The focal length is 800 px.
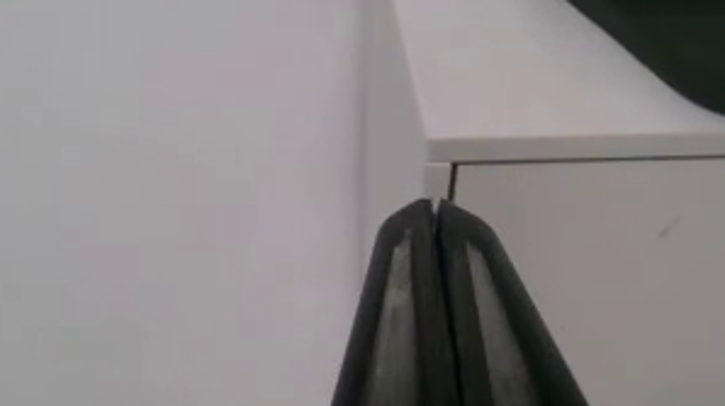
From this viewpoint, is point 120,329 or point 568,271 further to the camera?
point 120,329

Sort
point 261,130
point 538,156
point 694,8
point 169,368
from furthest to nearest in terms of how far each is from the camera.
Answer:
point 169,368
point 261,130
point 694,8
point 538,156

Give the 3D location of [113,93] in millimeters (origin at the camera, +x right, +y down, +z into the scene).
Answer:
(-161, -70, 514)

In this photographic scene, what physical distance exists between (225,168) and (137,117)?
6.7 cm

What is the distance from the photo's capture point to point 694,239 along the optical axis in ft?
0.880

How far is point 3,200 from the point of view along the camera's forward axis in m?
0.552

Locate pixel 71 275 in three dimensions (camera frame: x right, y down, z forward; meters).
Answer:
(-0.221, 0.056, 0.594)

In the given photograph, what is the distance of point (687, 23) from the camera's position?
11.08 inches

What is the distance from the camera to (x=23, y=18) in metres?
0.482

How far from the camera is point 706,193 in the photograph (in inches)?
10.10

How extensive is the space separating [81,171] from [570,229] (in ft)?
1.275

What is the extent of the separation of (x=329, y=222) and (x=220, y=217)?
0.079m

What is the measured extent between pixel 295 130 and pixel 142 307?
0.659 ft

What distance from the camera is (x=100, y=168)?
544 mm

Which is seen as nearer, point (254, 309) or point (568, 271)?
point (568, 271)

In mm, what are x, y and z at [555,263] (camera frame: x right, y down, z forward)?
(65, 21, 266)

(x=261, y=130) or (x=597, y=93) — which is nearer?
(x=597, y=93)

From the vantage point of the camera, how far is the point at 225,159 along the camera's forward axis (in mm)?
545

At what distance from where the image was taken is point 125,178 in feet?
1.801

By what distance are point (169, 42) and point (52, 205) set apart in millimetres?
154

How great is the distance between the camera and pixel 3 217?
0.560 metres

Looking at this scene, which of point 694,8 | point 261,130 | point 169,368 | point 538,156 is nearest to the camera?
point 538,156
